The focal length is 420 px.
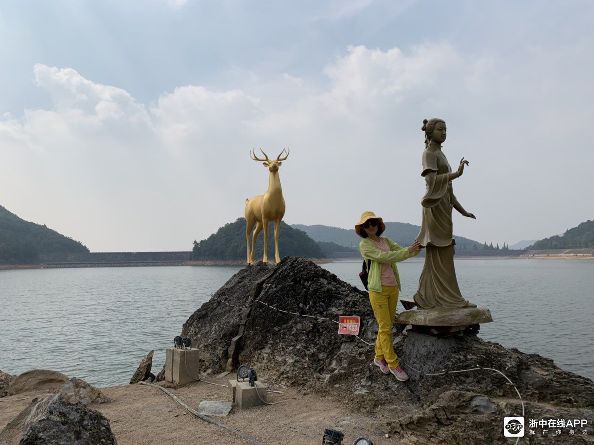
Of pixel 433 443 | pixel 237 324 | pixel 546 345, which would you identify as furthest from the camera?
pixel 546 345

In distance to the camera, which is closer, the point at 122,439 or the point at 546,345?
the point at 122,439

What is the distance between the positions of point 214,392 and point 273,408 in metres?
1.62

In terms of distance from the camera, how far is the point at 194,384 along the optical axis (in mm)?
8438

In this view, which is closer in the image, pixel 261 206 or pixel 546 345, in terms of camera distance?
pixel 261 206

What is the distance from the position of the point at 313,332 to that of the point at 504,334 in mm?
13501

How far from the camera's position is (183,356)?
8539 mm

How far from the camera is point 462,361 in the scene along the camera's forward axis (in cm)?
573

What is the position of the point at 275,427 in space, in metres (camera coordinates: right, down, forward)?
(-0.30, 2.84, 5.79)

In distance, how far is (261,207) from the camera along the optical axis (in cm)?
1189

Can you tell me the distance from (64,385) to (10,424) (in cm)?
245

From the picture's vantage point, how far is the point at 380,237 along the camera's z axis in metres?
6.34

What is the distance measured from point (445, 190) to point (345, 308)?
3.11 m

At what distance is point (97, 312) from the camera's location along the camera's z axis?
27078 mm

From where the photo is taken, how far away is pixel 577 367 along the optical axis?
13461 millimetres

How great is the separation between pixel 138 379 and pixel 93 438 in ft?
22.2

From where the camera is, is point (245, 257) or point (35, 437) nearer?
point (35, 437)

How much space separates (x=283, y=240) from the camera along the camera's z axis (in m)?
76.7

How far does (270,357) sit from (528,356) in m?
4.48

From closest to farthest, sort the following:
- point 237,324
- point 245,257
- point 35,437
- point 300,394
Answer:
point 35,437
point 300,394
point 237,324
point 245,257

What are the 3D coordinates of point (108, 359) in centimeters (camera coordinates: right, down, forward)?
(-678, 493, 1506)

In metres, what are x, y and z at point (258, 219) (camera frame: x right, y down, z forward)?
(-1.15, -0.09, 12.44)

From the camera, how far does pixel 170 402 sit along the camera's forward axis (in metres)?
7.38
